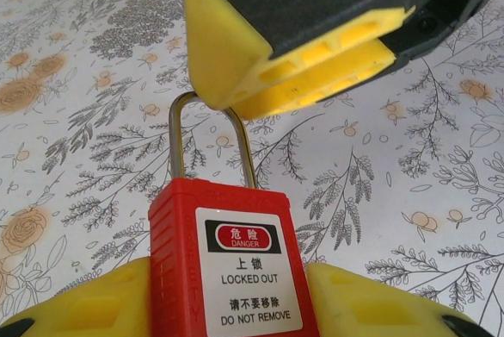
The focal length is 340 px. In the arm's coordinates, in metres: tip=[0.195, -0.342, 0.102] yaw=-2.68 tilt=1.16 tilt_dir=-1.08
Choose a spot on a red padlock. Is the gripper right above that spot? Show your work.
Red padlock: pixel (233, 277)
Spot straight below the gripper: (238, 280)
Offset right in the image: about 0.000 m
Offset up in the image: about -0.005 m
Image right, in the arm's axes = (cos(yaw), sin(yaw)) = (cos(-2.68), sin(-2.68)) = (-0.895, -0.445)
Image up, in the arm's axes = (-sin(yaw), cos(yaw)) = (0.445, -0.895)
Move = offset right * image right + offset up * image up = 0.000 * (-0.895, -0.445) + (-0.005) * (0.445, -0.895) = (-0.002, 0.004) m
New position = tip + move = (0.195, -0.342) + (-0.002, 0.004) = (0.193, -0.338) m
Length of the move = sqrt((-0.002)^2 + 0.004^2) = 0.004 m
Lined up (within 0.02 m)? 0.004 < 0.02, so yes
